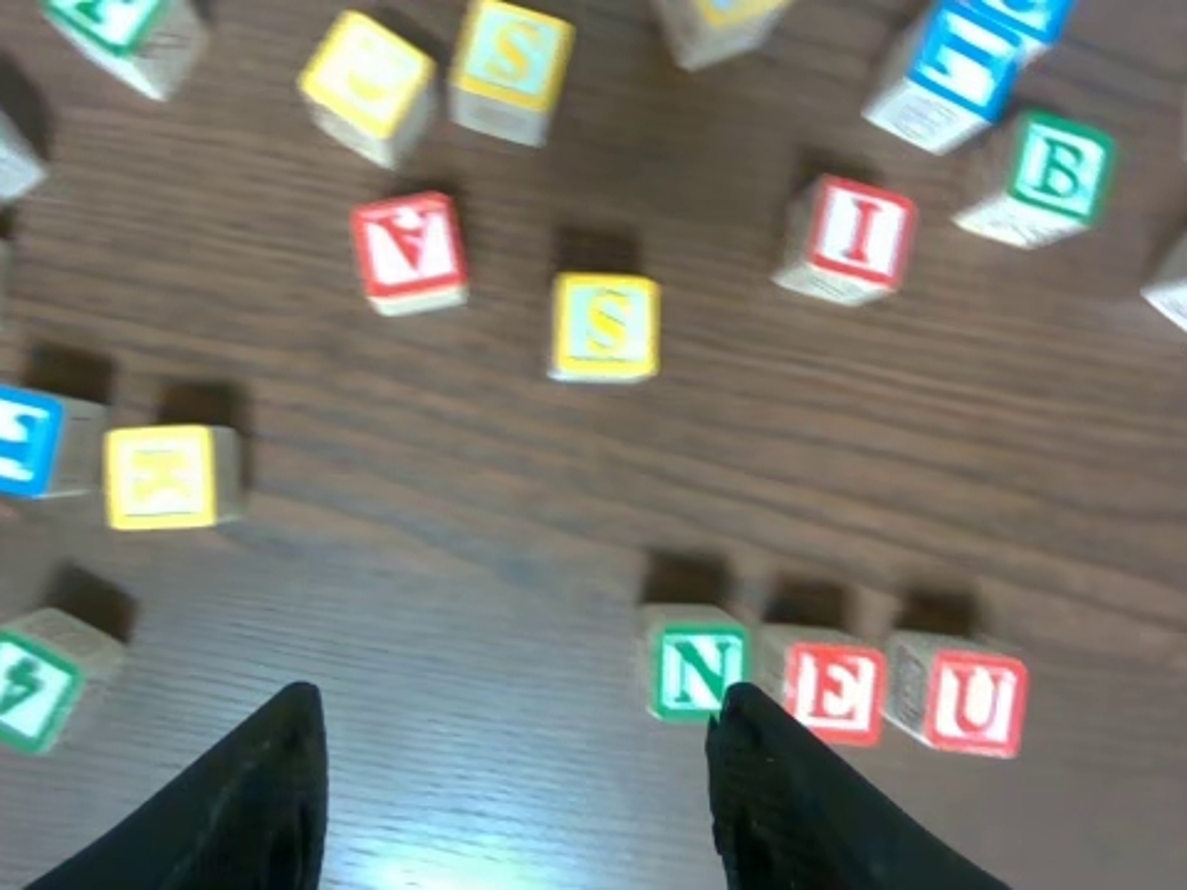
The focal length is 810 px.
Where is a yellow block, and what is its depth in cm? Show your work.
Location: (367, 75)
Endpoints: (322, 46), (411, 105)
Size in pixels = sqrt((411 - 322)^2 + (105 - 46)^2) = 107 px
Physical size ≈ 3.2 cm
Distance = focal length * physical size / size in pixels = 810 * 3.2 / 107 = 24.2 cm
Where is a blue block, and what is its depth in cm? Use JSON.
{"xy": [3, 433], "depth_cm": 23.7}
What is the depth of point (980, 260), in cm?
28.4
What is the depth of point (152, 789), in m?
0.269
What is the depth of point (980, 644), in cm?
28.3
